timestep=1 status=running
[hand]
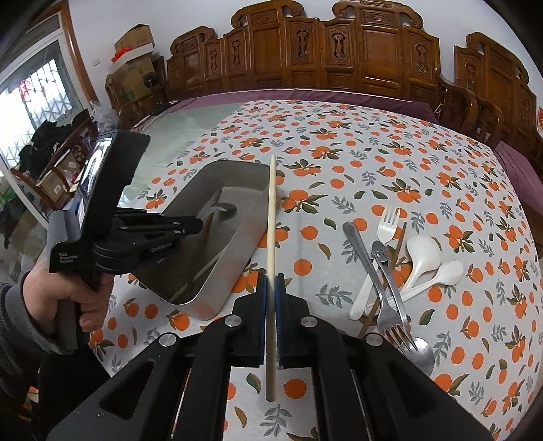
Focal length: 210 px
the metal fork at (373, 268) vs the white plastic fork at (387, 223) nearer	the metal fork
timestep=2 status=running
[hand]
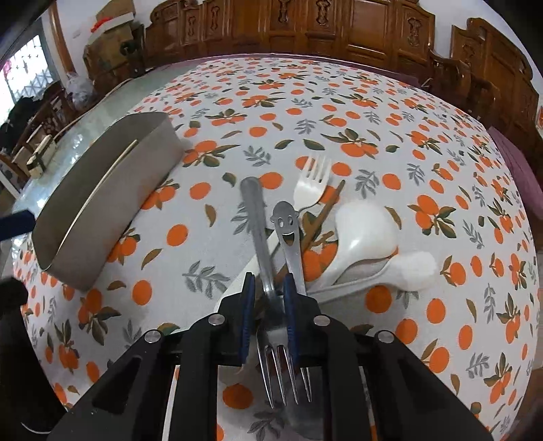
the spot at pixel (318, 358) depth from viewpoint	6.5 centimetres
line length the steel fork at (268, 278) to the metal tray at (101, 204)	15.6 centimetres
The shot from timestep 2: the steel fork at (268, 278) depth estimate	13.2 centimetres
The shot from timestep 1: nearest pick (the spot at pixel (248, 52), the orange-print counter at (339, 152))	the orange-print counter at (339, 152)
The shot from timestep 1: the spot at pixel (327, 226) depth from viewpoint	26.1 centimetres
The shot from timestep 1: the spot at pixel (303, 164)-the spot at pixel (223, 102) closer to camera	the spot at pixel (303, 164)
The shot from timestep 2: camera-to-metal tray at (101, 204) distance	13.8 centimetres
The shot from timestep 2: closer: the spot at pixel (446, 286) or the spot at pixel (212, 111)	the spot at pixel (446, 286)
